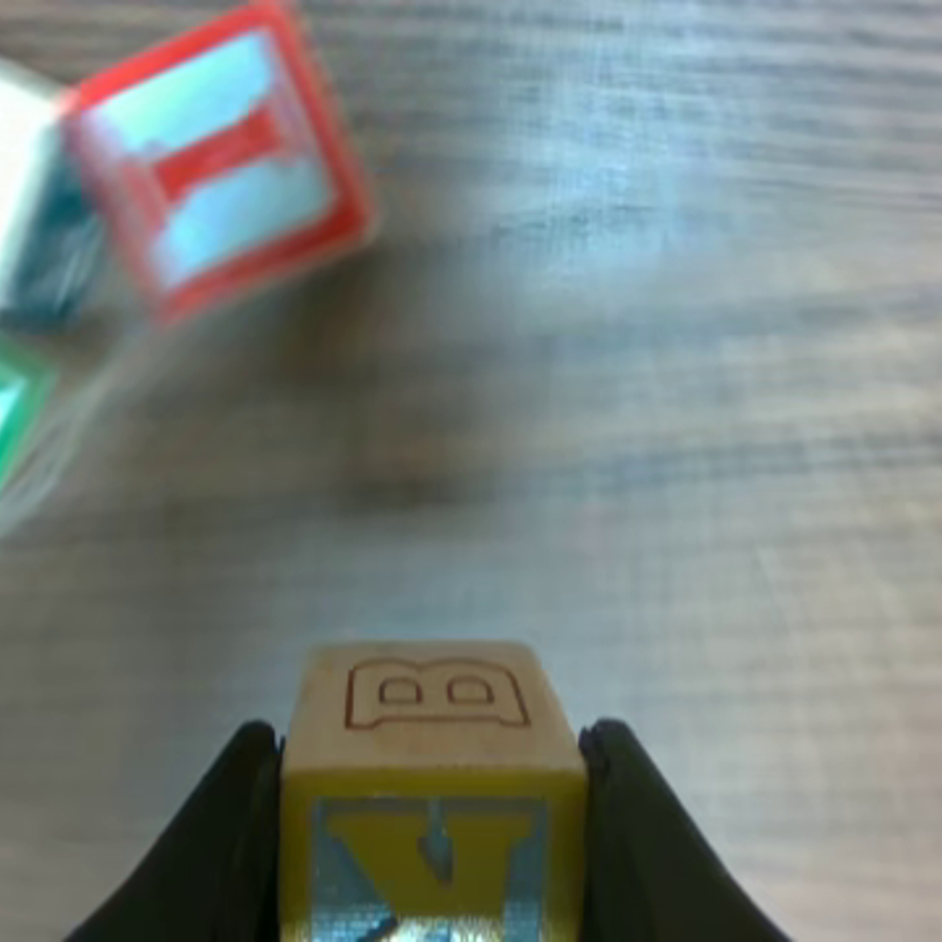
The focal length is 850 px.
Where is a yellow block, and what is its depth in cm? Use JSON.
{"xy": [430, 757], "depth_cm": 8.0}
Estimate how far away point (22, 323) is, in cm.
11.8
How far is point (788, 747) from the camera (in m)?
0.15
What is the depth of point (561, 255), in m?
0.13
